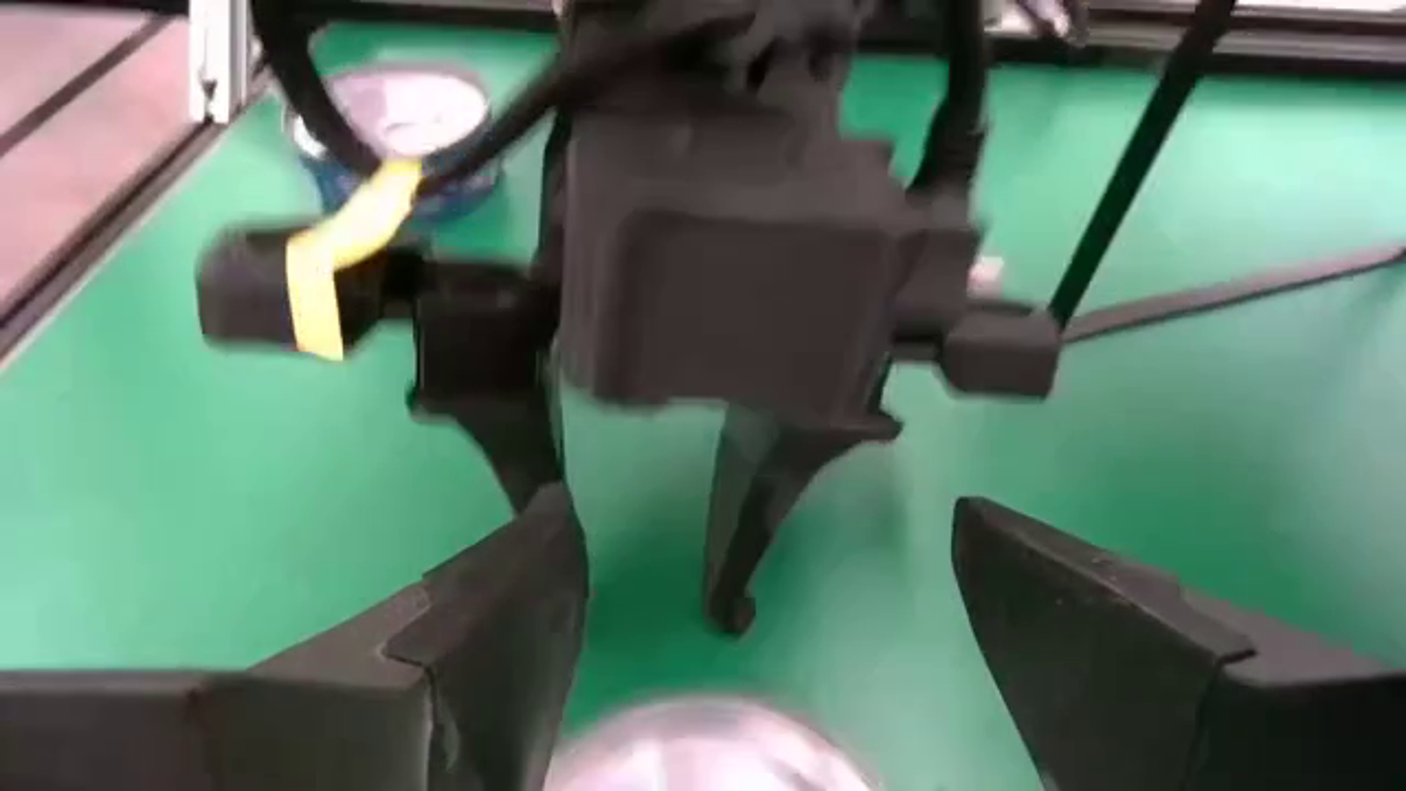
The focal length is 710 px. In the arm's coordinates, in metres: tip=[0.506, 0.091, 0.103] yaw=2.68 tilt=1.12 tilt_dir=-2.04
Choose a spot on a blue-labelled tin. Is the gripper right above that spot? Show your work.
Blue-labelled tin: at (411, 106)
Spot straight below the gripper: (745, 739)
Error right in the image ≈ -0.152 m
Error up in the image ≈ 0.264 m
Image right, in the arm's axes = (cos(yaw), sin(yaw)) = (cos(2.68), sin(2.68)) = (-0.895, 0.445)
Image up, in the arm's axes = (-sin(yaw), cos(yaw)) = (-0.445, -0.895)
Move = error right × image right + error up × image up = -0.152 × (-0.895, 0.445) + 0.264 × (-0.445, -0.895) = (0.019, -0.304) m
Target = tip + move = (0.506, 0.091) + (0.019, -0.304) = (0.525, -0.213) m
Length of the move = √(0.019² + (-0.304)²) = 0.305 m
Lined up (within 0.02 m)? 0.305 ≥ 0.02, so no
